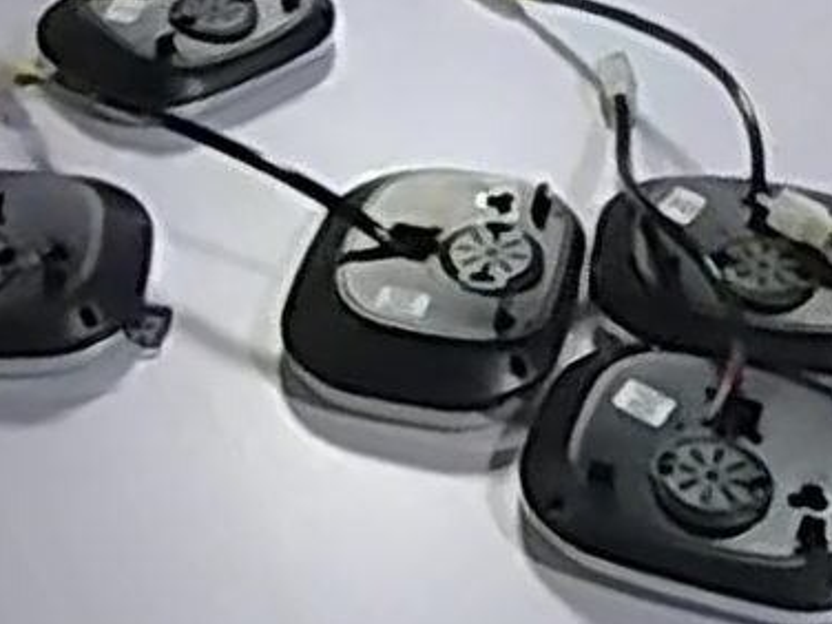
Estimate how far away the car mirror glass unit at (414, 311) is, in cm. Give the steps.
Edge pixels: (284, 301), (581, 301)
Real size ≈ 12.5 cm
Size in the image = 581 - 284 = 297 px
Focal length ≈ 1730 px
Depth = focal length * real size / size in the image = 1730 * 12.5 / 297 = 72.8 cm
